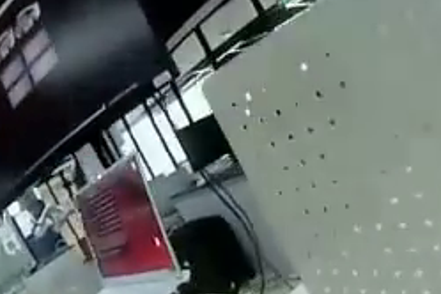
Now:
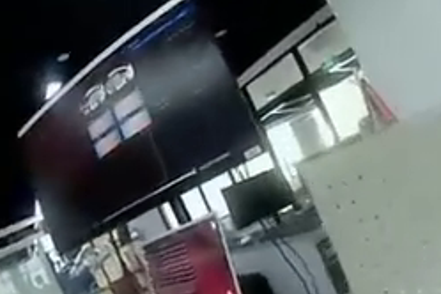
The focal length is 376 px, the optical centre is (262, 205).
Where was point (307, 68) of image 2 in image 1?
[261, 4]
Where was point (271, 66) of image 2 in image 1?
[224, 4]
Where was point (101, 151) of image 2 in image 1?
[15, 100]
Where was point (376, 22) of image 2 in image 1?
out of view
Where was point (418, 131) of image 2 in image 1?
[330, 20]
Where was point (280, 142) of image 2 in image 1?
hidden
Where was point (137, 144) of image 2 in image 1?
[47, 87]
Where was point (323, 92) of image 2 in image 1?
[278, 27]
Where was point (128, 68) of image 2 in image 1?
[34, 6]
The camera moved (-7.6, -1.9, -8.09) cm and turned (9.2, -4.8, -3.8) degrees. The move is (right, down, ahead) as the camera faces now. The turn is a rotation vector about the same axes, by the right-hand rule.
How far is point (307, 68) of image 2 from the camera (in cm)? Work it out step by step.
Match in image 1: (261, 4)
Lens distortion: too large to triangulate
Depth ≈ 413.8 cm
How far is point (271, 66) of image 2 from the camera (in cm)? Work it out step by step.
Match in image 1: (224, 4)
Lens distortion: too large to triangulate
Depth ≈ 450.3 cm
